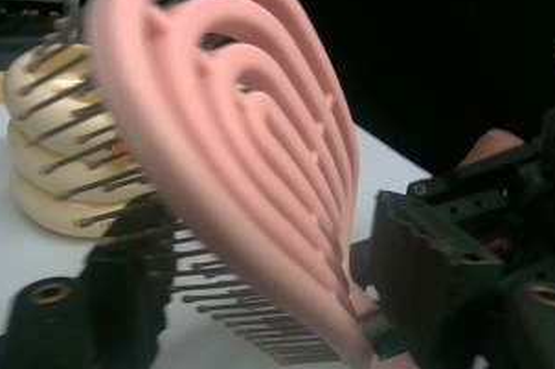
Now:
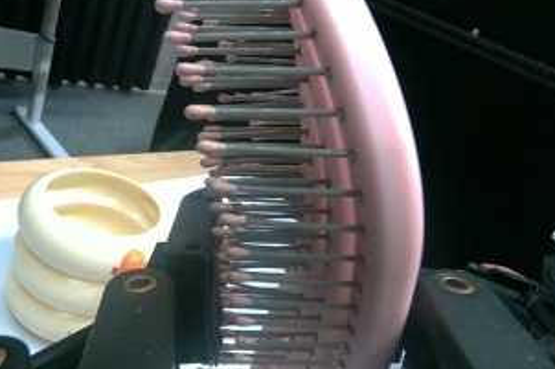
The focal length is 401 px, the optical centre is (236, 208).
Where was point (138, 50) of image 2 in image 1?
out of view
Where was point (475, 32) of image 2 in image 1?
out of view
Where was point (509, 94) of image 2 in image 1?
out of view
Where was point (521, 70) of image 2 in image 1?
out of view
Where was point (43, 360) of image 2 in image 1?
on the gripper
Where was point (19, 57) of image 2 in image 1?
out of view
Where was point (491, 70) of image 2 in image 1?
out of view
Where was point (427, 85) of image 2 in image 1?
out of view
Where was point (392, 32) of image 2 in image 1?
out of view
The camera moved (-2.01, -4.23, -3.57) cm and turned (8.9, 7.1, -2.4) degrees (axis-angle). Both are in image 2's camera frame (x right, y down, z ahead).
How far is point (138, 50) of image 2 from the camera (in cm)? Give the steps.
Match in image 1: out of view, so can't triangulate
Estimated depth ≈ 241.0 cm
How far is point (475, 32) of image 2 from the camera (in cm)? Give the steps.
Match in image 1: out of view, so can't triangulate
Estimated depth ≈ 100.0 cm
